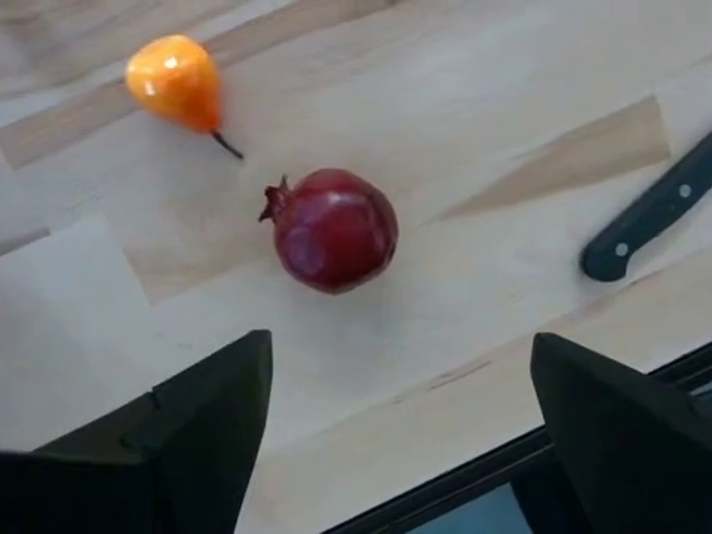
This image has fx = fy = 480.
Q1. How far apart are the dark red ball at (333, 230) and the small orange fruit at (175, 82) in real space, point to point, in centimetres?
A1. approximately 7.6 centimetres

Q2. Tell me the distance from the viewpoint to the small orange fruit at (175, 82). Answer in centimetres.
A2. approximately 16.8 centimetres

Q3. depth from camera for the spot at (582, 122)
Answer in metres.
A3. approximately 0.220 metres

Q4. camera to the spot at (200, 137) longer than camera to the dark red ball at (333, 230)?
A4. yep

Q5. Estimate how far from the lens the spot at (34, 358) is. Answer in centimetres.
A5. approximately 21.0 centimetres

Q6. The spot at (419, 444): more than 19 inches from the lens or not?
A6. nope

